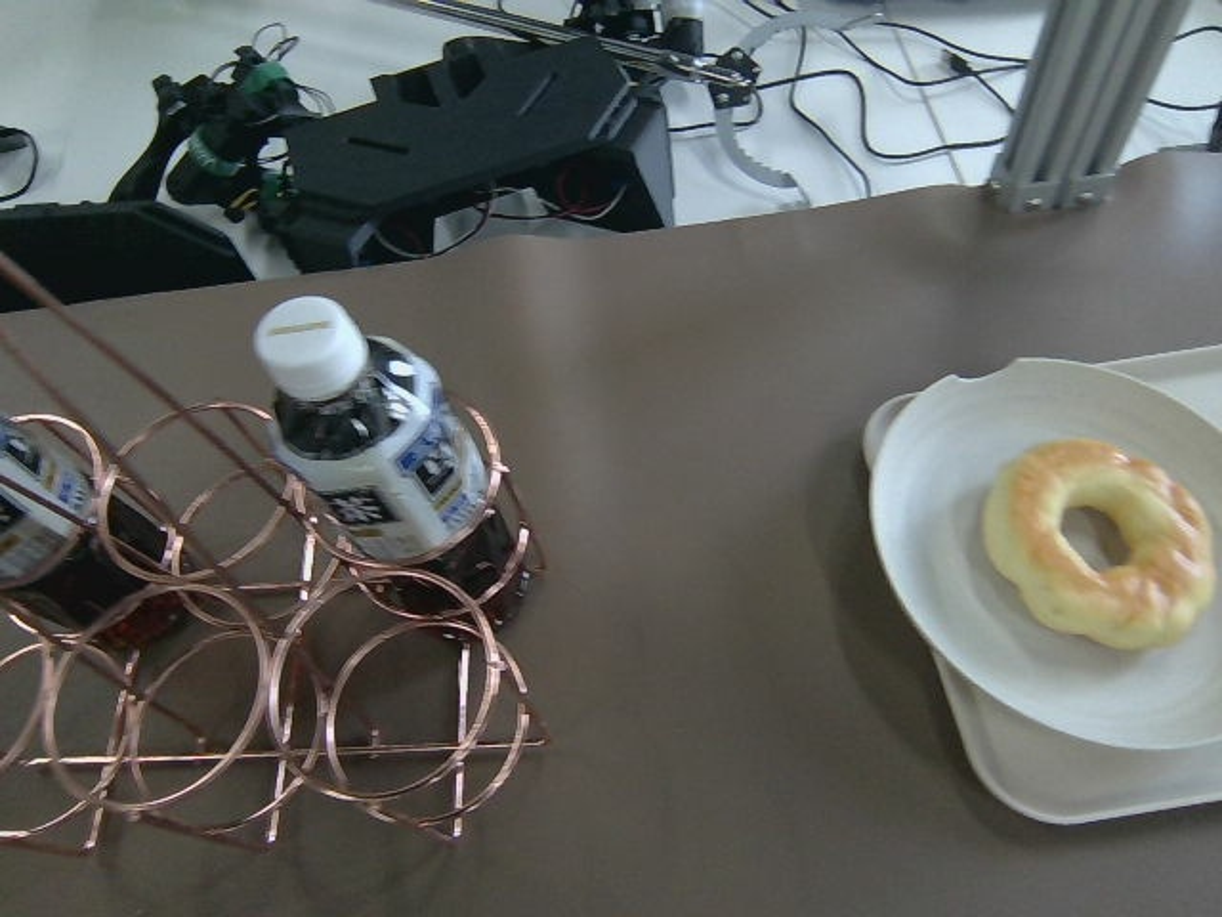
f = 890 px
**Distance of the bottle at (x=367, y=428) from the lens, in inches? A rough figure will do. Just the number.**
12

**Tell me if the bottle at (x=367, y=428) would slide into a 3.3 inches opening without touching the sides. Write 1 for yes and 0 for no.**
1

